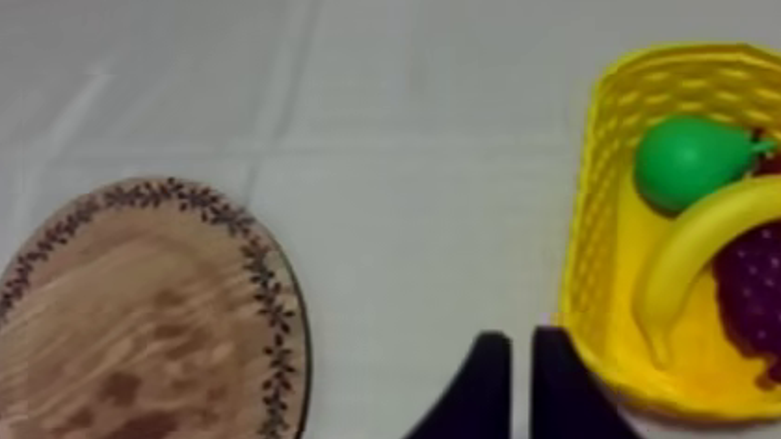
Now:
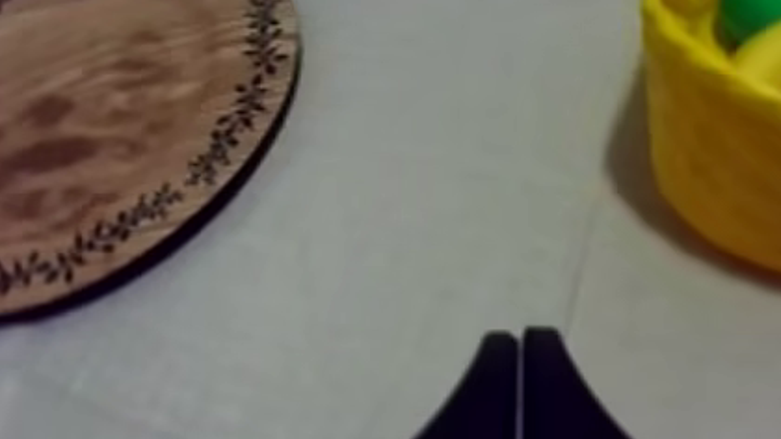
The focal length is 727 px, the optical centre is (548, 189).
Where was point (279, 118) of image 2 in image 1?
[308, 376]
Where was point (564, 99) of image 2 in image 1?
[520, 297]
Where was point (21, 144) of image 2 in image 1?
[113, 423]
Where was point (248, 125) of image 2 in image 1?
[288, 388]
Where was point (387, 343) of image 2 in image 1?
out of view
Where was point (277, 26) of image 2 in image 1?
[275, 280]
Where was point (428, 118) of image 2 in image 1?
[419, 343]
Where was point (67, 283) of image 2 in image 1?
out of view
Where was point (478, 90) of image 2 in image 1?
[451, 304]
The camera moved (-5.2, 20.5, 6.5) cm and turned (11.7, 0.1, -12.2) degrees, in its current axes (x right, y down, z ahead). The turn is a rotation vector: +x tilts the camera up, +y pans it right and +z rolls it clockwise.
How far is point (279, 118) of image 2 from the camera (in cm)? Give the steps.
Same point in image 1: (308, 376)
Lens distortion: too large to triangulate
Depth: about 35.3 cm
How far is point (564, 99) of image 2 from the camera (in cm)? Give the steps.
Same point in image 1: (520, 297)
Lens distortion: small
With the camera's turn undone = (520, 297) rotated by (-11.7, -0.1, 12.2) degrees = (478, 445)
Shift in y = 445 - 99 = 346 px
Pixels from centre = 445 - 189 = 256 px
Depth = (focal length * move down - pixels from centre * move ahead) / shift = (727 * 20.5 - 256 * 6.5) / 346 = (14903.5 - 1664) / 346 = 13239.5 / 346 = 38.3 cm
